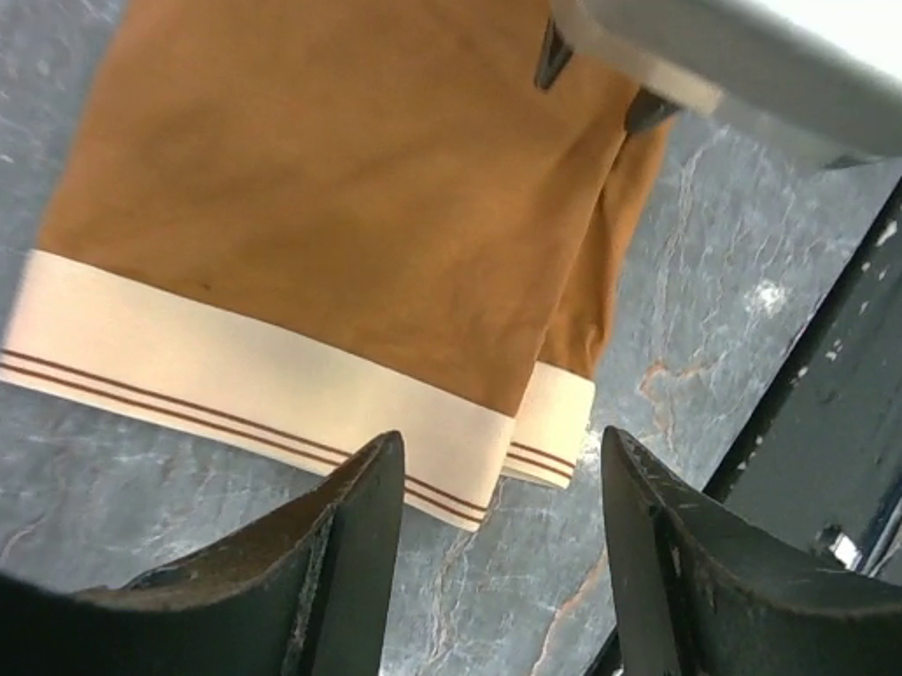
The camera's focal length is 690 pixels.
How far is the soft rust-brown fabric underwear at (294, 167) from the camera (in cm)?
20.5
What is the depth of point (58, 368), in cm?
18.0
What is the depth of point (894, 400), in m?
0.265
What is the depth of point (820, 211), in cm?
26.7
